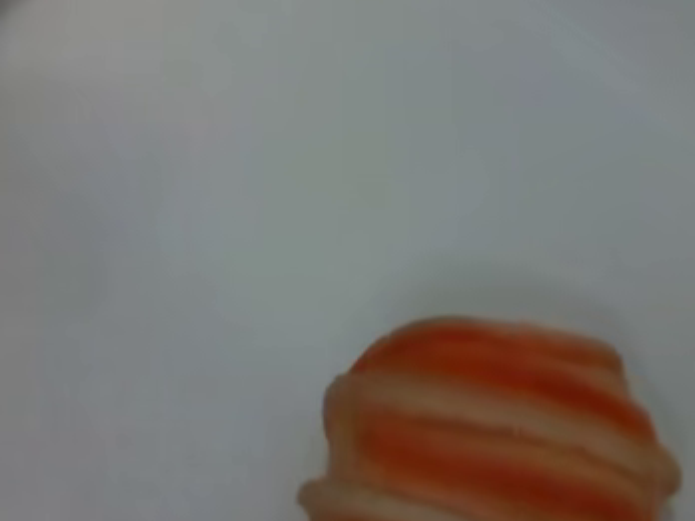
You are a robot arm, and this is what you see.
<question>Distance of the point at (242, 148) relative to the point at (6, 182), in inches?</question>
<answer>Around 2.0 inches.</answer>
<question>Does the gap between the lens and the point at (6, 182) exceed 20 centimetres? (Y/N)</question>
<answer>Y.</answer>
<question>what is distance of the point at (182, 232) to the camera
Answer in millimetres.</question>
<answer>About 255 millimetres.</answer>
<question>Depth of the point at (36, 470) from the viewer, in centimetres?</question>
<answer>24.1 centimetres.</answer>
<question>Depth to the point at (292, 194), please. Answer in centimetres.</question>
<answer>I'd say 25.8 centimetres.</answer>
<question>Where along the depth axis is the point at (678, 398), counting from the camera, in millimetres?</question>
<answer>That's 244 millimetres.</answer>
